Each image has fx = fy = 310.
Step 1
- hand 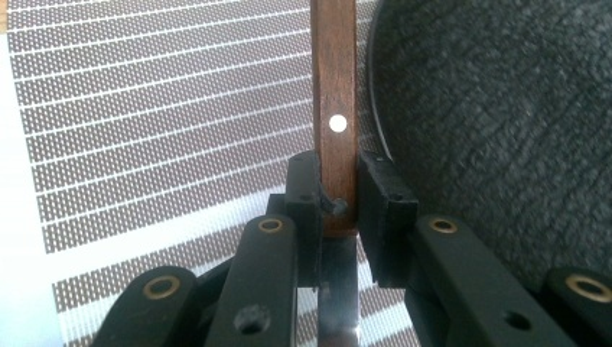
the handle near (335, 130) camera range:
95 millimeters
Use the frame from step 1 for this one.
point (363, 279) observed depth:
144 millimeters
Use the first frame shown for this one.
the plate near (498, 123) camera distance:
166 millimeters
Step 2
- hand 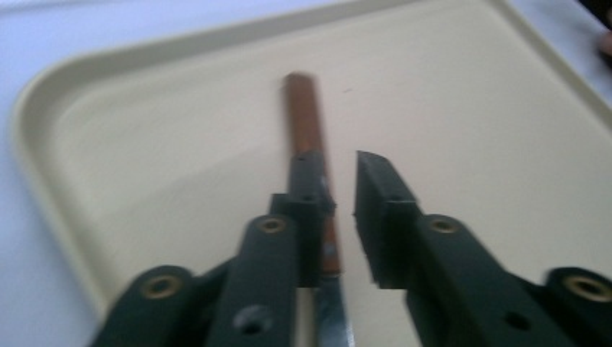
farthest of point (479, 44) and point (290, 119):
point (479, 44)
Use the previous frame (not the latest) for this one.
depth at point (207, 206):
139 millimeters
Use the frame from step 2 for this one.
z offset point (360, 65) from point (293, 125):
41 millimeters
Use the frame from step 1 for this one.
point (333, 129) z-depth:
95 millimeters
